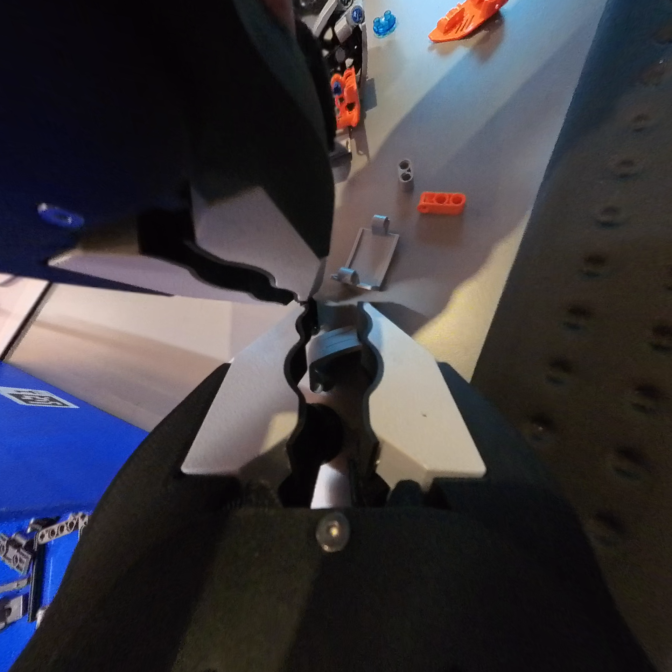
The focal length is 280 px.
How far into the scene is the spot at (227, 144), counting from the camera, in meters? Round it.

0.04 meters.

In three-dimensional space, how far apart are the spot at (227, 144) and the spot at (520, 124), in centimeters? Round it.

18 centimeters.

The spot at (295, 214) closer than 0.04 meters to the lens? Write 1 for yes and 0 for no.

0

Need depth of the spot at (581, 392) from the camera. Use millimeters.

98 millimeters.

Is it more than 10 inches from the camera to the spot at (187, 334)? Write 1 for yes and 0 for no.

0

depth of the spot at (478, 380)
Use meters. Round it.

0.12 meters.

